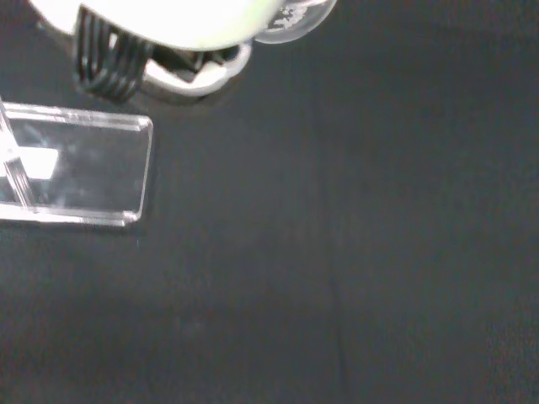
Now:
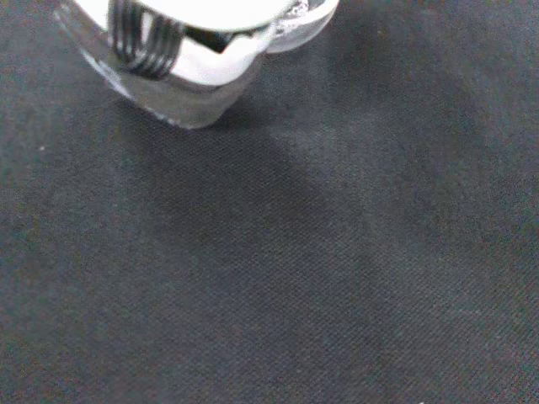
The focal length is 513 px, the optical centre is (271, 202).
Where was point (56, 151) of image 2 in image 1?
[245, 249]
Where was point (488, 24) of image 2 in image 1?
[392, 200]
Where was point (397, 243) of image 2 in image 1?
[349, 280]
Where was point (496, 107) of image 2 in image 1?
[389, 234]
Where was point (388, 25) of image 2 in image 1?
[352, 201]
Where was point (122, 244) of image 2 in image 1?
[267, 278]
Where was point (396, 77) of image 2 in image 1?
[354, 222]
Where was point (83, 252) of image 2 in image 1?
[256, 279]
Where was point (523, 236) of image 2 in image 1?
[392, 279]
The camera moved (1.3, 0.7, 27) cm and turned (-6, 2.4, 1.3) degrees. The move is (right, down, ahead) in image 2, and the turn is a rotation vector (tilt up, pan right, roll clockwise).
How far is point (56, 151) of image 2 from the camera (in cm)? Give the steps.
Match in image 1: (245, 249)
Lens distortion: small
Corrected for the turn = (245, 249) rotated by (6, -2.4, -1.3) degrees = (224, 196)
Parallax in x = 224 - 56 = 168 px
Pixels from centre = 224 - 271 = -47 px
Depth = (focal length · move right - pixels from centre · move ahead) / parallax = (513 · 1.3 - (-47) · 27) / 168 = (666.9 - (-1269)) / 168 = 1935.9 / 168 = 11.5 cm
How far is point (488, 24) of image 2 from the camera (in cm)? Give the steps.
Match in image 1: (392, 200)
Lens distortion: small
Corrected for the turn = (392, 200) rotated by (6, -2.4, -1.3) degrees = (369, 144)
Parallax in y = 144 - 24 = 120 px
Pixels from centre = 144 - 202 = -58 px
Depth = (focal length · move down - pixels from centre · move ahead) / parallax = (513 · 0.7 - (-58) · 27) / 120 = (359.1 - (-1566)) / 120 = 1925.1 / 120 = 16.0 cm
